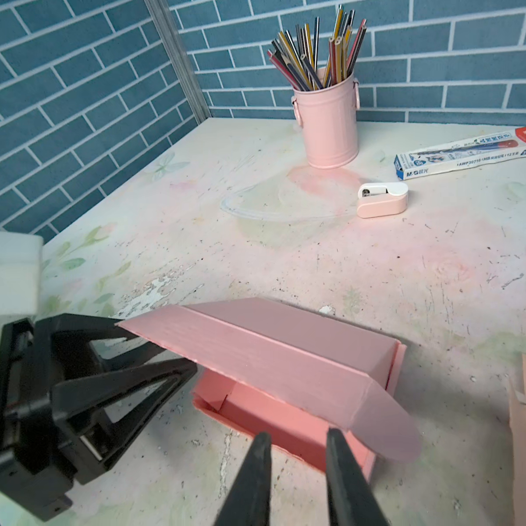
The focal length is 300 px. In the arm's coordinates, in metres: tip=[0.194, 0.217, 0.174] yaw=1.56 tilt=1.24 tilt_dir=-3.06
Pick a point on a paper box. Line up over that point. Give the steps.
Paper box: at (297, 347)
Spot straight below the gripper: (349, 517)
Gap right in the image ≈ -0.009 m
Gap up in the image ≈ 0.061 m
Image right, in the arm's axes = (cos(yaw), sin(yaw)) = (cos(1.56), sin(1.56)) = (0.011, 1.000)
Image up, in the arm's axes = (-sin(yaw), cos(yaw)) = (-1.000, 0.011)
Move = gap right × image right + gap up × image up = -0.009 × (0.011, 1.000) + 0.061 × (-1.000, 0.011) = (-0.061, -0.008) m
New position = tip + move = (0.194, 0.217) + (-0.061, -0.008) = (0.133, 0.209) m
Length of the move = √((-0.061)² + (-0.008)²) = 0.062 m
Lined up before the move (within 0.02 m)? 0.062 ≥ 0.02, so no
